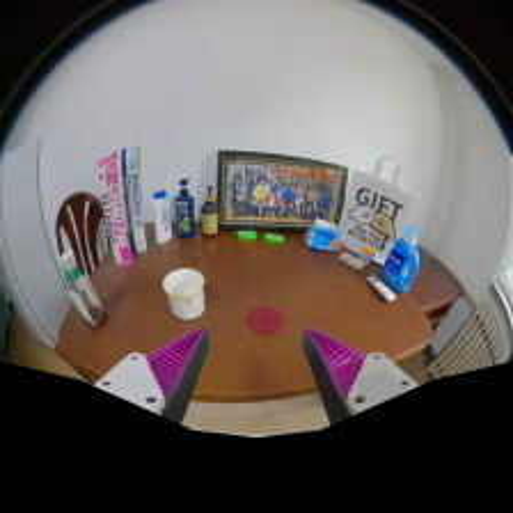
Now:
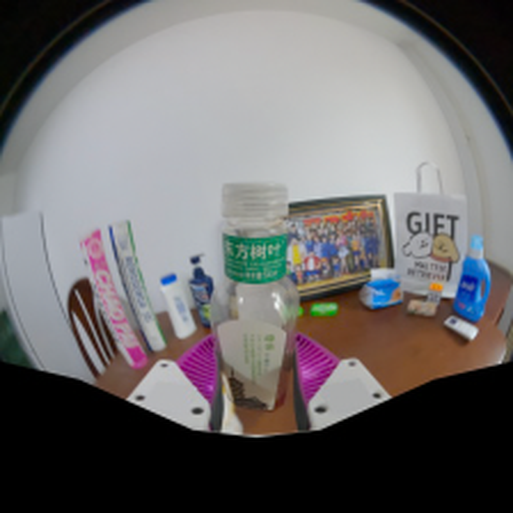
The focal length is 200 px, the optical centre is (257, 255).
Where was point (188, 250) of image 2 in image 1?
[179, 174]
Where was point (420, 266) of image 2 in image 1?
[359, 230]
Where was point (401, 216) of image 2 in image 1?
[354, 188]
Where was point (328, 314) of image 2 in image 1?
[276, 243]
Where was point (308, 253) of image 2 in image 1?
[270, 193]
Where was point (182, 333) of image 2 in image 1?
[161, 239]
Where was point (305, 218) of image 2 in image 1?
[275, 167]
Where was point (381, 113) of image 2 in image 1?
[373, 105]
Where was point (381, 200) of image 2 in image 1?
[342, 171]
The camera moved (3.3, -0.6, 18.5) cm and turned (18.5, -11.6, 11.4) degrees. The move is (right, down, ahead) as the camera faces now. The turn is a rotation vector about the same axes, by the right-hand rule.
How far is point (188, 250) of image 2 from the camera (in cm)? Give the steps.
Same point in image 1: (179, 174)
Lens distortion: too large to triangulate
Depth by eye: about 73.7 cm
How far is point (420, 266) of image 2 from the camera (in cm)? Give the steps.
Same point in image 1: (359, 230)
Lens distortion: too large to triangulate
Depth by eye: about 50.2 cm
